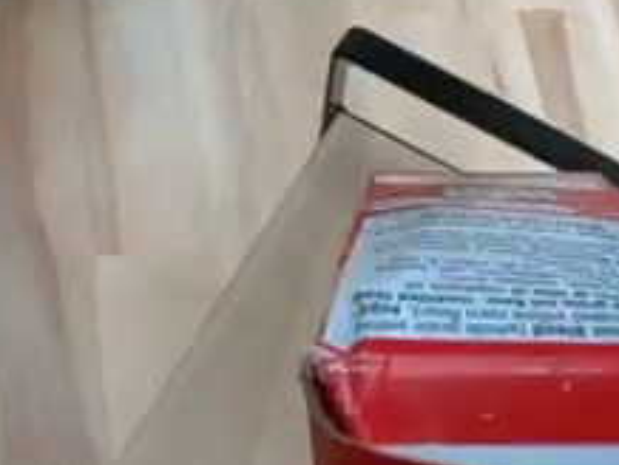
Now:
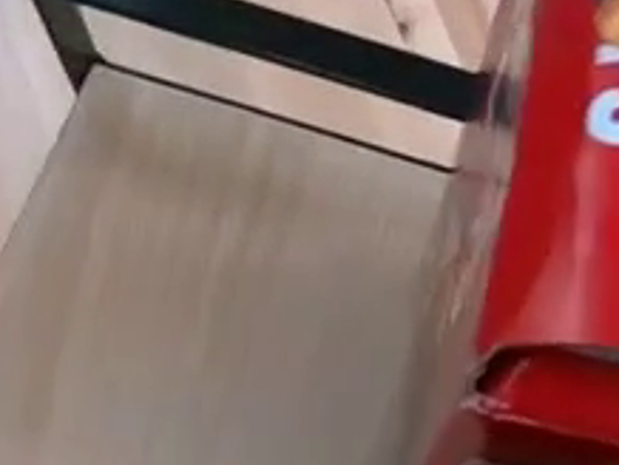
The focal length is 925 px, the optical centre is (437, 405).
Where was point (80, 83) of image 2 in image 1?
[326, 128]
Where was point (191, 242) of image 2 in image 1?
hidden
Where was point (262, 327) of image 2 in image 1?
hidden
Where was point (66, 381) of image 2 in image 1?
[292, 350]
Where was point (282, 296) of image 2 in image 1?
hidden
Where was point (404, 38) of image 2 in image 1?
hidden
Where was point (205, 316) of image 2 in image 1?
hidden
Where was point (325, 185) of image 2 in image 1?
hidden
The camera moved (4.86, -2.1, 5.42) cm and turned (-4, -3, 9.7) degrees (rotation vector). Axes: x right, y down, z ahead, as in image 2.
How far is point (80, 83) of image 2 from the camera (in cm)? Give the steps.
Match in image 1: (326, 128)
Lens distortion: small
With the camera's turn undone = (326, 128) rotated by (4, 3, -9.7) degrees = (321, 77)
Shift in x = 321 - 80 = 241 px
Pixels from centre = 321 - 437 = -116 px
Depth = (focal length × move right - pixels from centre × move ahead) / shift = (925 × 4.86 - (-116) × 5.42) / 241 = (4495.5 - (-628.72)) / 241 = 5124.22 / 241 = 21.3 cm
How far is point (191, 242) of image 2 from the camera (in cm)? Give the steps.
Match in image 1: hidden, so can't triangulate
Estimated depth ≈ 20.3 cm
